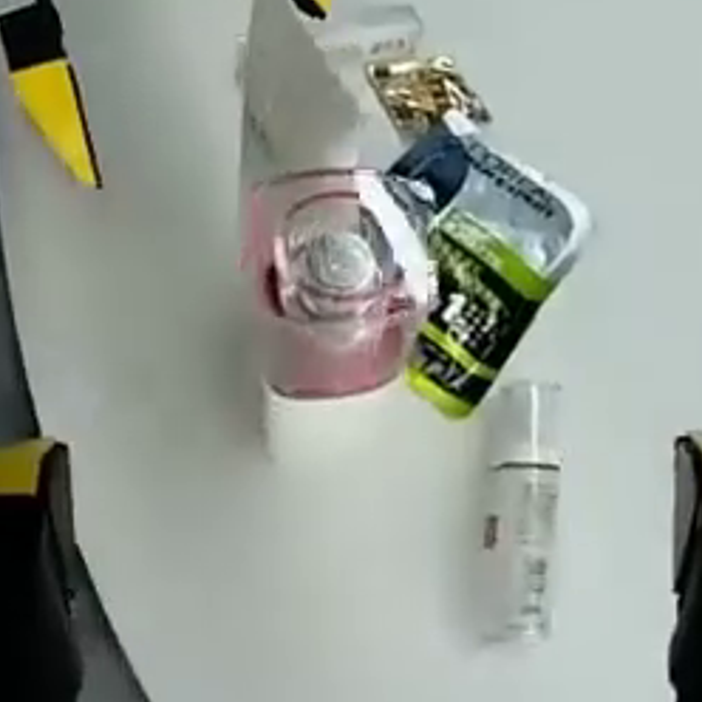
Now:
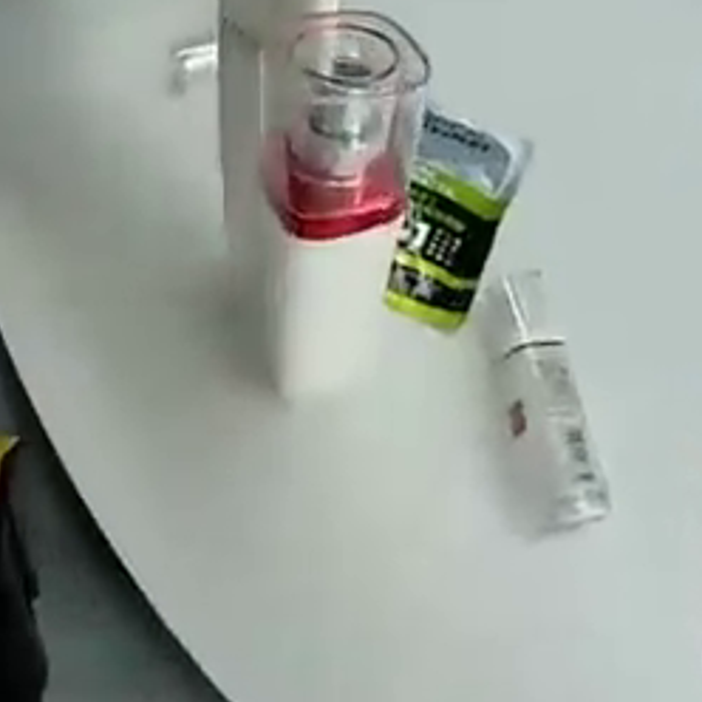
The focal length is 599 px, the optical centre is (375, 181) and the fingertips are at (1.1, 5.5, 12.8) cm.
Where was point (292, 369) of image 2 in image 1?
[282, 444]
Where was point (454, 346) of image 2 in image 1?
[456, 435]
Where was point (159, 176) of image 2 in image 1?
[210, 184]
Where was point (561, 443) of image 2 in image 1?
[523, 573]
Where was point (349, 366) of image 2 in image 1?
[343, 448]
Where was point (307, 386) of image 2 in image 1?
[298, 455]
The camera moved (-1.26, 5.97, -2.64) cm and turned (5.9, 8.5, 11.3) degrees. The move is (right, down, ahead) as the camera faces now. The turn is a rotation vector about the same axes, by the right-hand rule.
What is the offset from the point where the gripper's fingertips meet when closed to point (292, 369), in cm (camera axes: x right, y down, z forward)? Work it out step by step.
Match in image 1: (282, 444)
Lens distortion: too large to triangulate
Estimated depth ≈ 22.7 cm
Right of the camera ≈ -3.3 cm
Down from the camera ≈ 7.4 cm
From the fingertips = (right, down, depth) − fingertips = (-3.3, 7.4, 22.7) − (1.1, 5.5, 12.8) = (-4.4, 1.9, 9.9) cm
Would the fingertips close on that exact spot? no
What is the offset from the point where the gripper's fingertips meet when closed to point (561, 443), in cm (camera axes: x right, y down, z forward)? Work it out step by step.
Match in image 1: (523, 573)
Lens distortion: too large to triangulate
Estimated depth ≈ 21.7 cm
Right of the camera ≈ 7.5 cm
Down from the camera ≈ 10.6 cm
From the fingertips = (right, down, depth) − fingertips = (7.5, 10.6, 21.7) − (1.1, 5.5, 12.8) = (6.4, 5.1, 8.9) cm
Would the fingertips close on that exact spot? no
